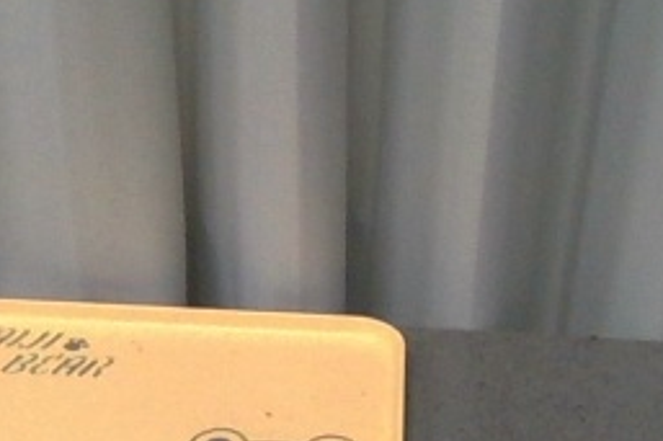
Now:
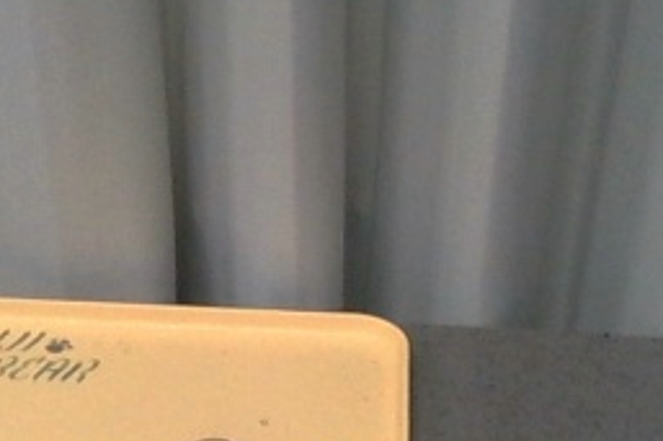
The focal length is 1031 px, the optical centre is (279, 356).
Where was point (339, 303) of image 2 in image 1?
[340, 305]
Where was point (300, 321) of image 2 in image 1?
[303, 322]
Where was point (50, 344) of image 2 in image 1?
[67, 342]
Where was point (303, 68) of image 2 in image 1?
[306, 84]
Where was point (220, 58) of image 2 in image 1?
[229, 74]
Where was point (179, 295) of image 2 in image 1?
[189, 297]
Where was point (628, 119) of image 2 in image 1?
[612, 133]
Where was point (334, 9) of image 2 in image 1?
[335, 29]
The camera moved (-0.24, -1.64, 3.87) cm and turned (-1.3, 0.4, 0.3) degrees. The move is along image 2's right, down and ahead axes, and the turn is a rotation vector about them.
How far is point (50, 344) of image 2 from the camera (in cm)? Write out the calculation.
Same point in image 1: (67, 342)
Lens distortion: small
Corrected for the turn = (67, 342) rotated by (1.3, -0.4, -0.3) degrees = (59, 320)
Shift in y = 320 − 344 = -24 px
Pixels from centre = 320 − 356 = -36 px
Depth = (focal length × move down − pixels from centre × move ahead) ÷ shift = (1031 × (-1.64) − (-36) × 3.87) ÷ (-24) = (-1690.84 − (-139.32)) ÷ (-24) = -1551.52 ÷ (-24) = 64.6 cm
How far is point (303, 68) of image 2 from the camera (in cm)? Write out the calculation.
Same point in image 1: (306, 84)
Lens distortion: small
Corrected for the turn = (306, 84) rotated by (1.3, -0.4, -0.3) degrees = (297, 59)
Shift in y = 59 − 68 = -9 px, too small to triangulate
Estimated depth ≈ 59.5 cm
